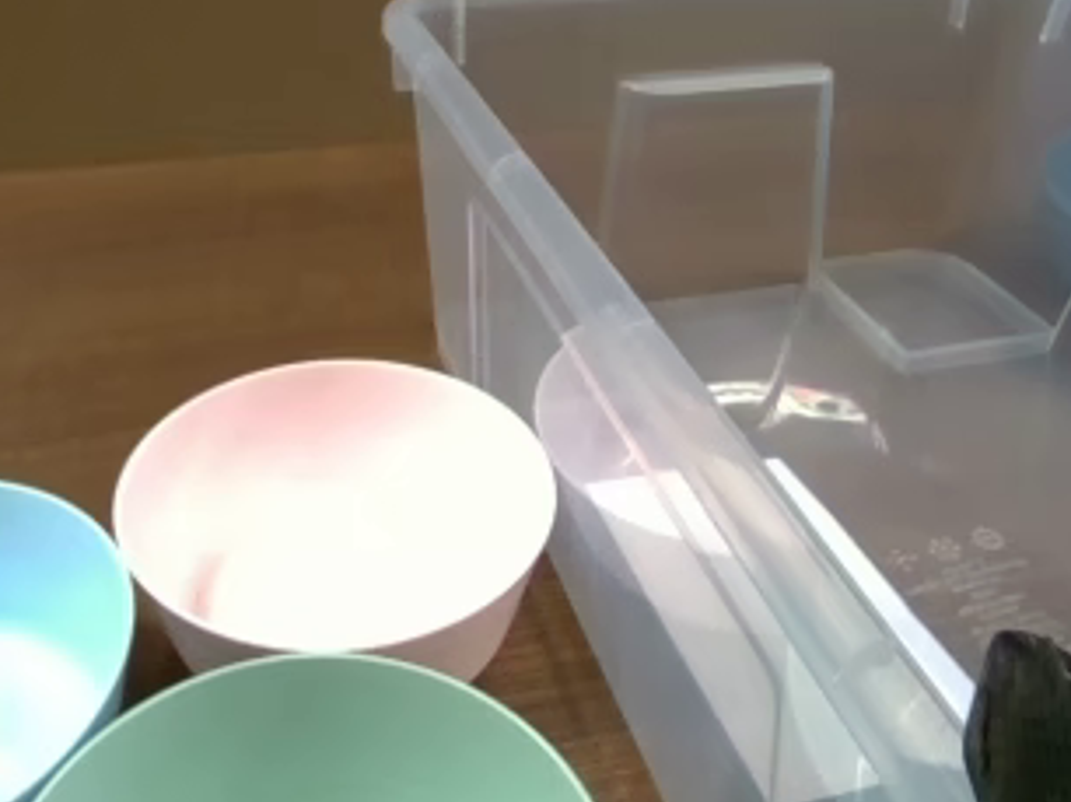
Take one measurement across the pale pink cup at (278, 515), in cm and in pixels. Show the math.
Physical size ≈ 11.7 cm
Edges: (113, 511), (551, 523)
Apparent size = √((551 - 113)² + (523 - 511)²) = 438 px
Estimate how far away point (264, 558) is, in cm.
34.4
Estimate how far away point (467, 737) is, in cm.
24.7
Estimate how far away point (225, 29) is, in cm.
57.8
